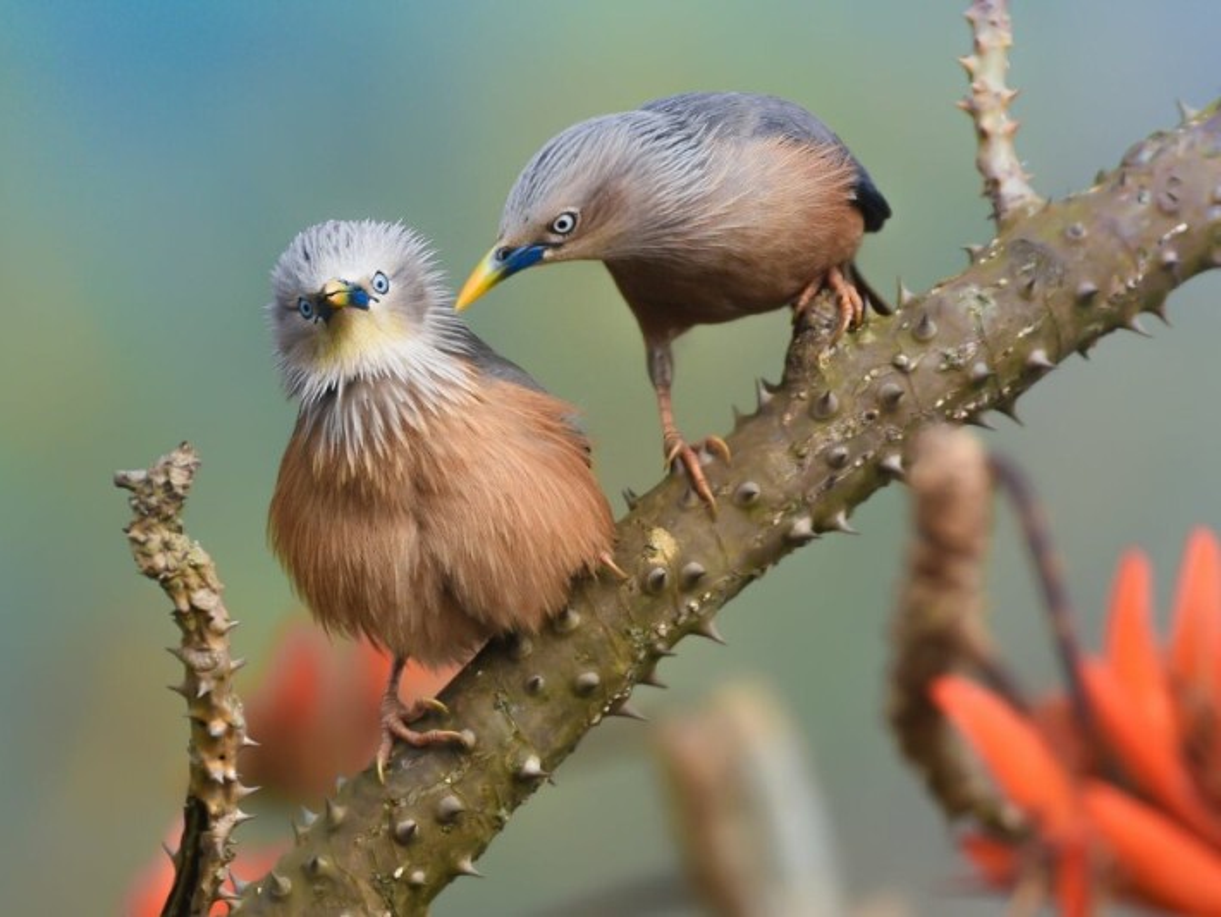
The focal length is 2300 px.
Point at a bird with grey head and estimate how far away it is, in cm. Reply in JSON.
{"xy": [417, 463], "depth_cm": 60.4}
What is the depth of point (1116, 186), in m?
0.617
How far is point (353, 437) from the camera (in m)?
0.597
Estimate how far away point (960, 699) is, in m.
0.513
